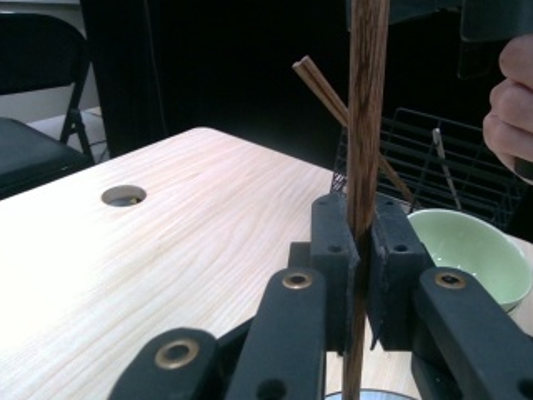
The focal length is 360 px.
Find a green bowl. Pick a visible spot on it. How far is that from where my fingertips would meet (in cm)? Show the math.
Where the fingertips would meet: at (349, 223), depth ≈ 11.4 cm
Green bowl: at (468, 245), depth ≈ 36.9 cm
Ahead = object depth - fingertip depth = 36.9 - 11.4 = 25.5 cm
Right of the fingertips ≈ 14.4 cm
Down from the fingertips ≈ 4.0 cm
Straight-line distance = sqrt(ahead^2 + right^2 + down^2) = sqrt(25.5^2 + 14.4^2 + 4.0^2) = 29.6 cm
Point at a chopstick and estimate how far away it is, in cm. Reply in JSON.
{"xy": [307, 70], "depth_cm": 35.3}
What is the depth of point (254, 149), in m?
0.619
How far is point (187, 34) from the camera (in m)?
1.298
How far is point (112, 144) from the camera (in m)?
1.455
